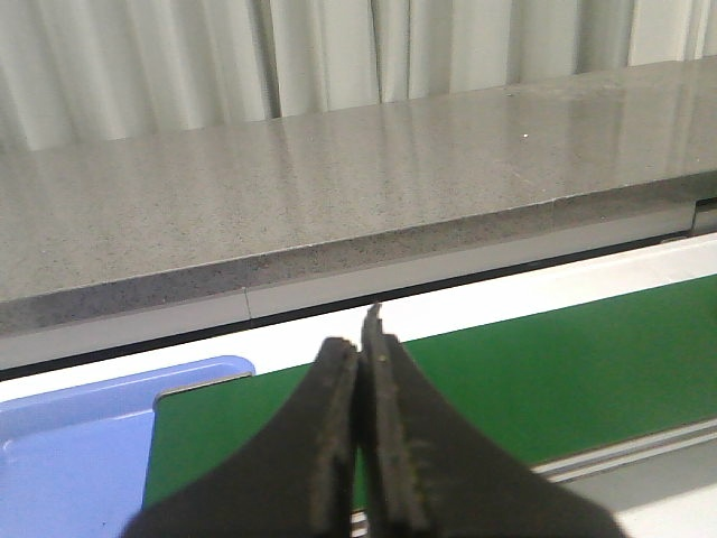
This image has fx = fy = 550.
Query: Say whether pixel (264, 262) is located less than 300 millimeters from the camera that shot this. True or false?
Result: false
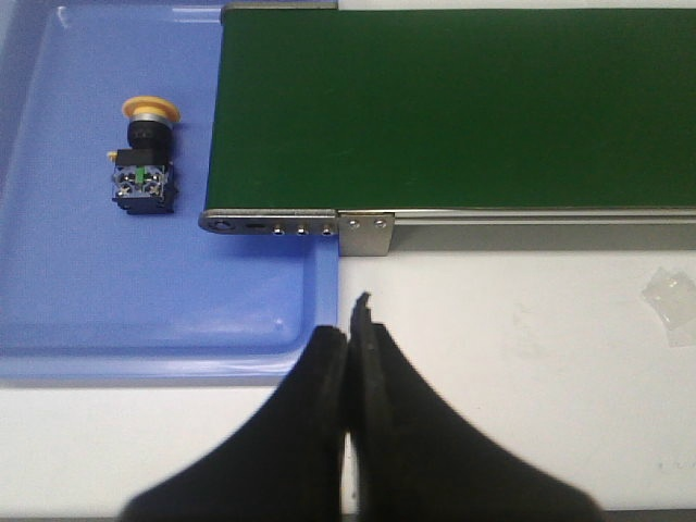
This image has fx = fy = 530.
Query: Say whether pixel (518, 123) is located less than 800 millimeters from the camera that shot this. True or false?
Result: true
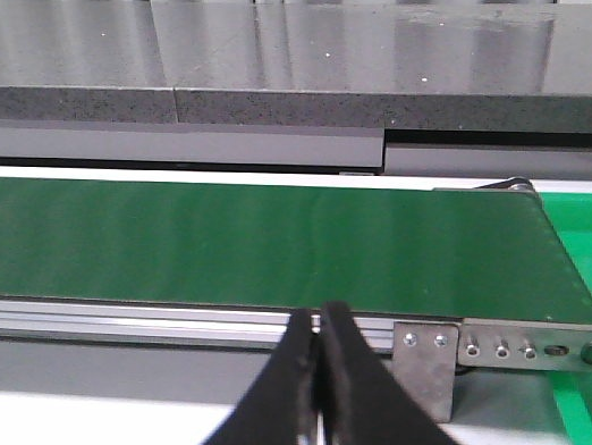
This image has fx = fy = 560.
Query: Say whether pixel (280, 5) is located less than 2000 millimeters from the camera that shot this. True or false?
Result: true
